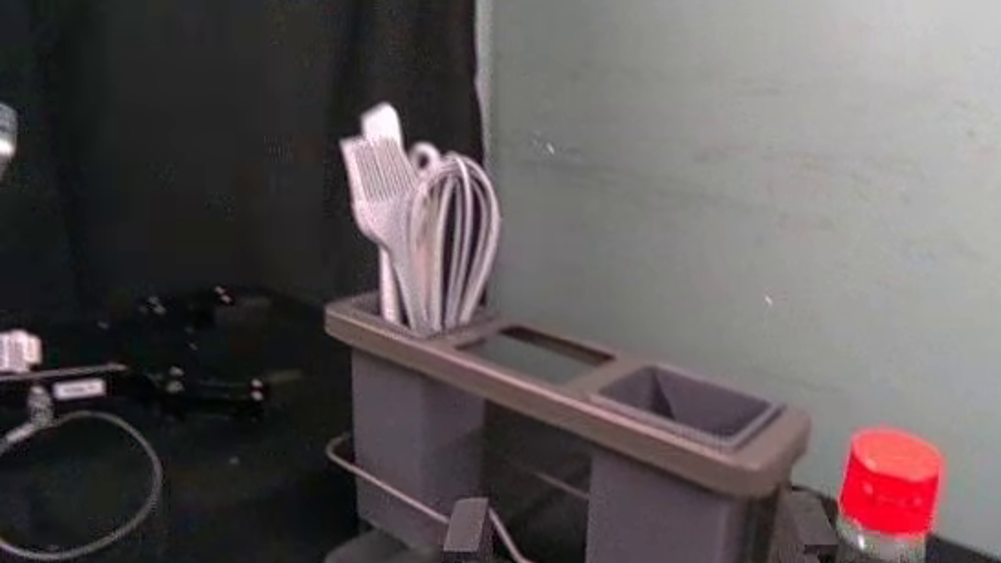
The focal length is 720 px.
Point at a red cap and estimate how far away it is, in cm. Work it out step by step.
Pixel: (893, 466)
Endpoints: (881, 532), (901, 432)
Apparent size = √((901 − 881)² + (532 − 432)²) = 102 px
Real size ≈ 3.4 cm
Distance from the camera = focal length × real size / apparent size = 720 × 3.4 / 102 = 24.0 cm
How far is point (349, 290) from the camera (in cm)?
97.3
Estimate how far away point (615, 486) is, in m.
0.28
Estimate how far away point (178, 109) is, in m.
0.80
